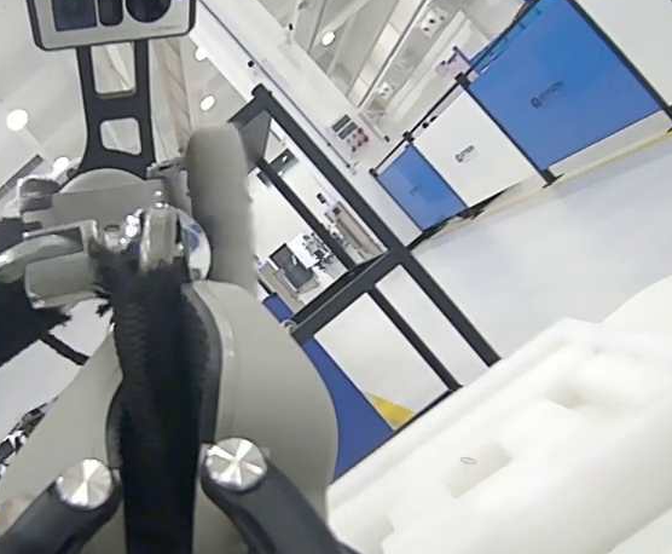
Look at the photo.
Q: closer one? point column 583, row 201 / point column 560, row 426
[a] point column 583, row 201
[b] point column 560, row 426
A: b
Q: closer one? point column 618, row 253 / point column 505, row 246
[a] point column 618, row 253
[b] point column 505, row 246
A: a
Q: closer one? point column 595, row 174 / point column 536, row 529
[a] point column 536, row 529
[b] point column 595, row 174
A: a
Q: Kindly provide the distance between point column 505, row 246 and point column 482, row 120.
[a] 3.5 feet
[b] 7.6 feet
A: a
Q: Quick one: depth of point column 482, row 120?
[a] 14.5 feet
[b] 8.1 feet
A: a
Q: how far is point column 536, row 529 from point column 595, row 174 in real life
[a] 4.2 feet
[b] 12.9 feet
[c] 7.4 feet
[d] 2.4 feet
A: b
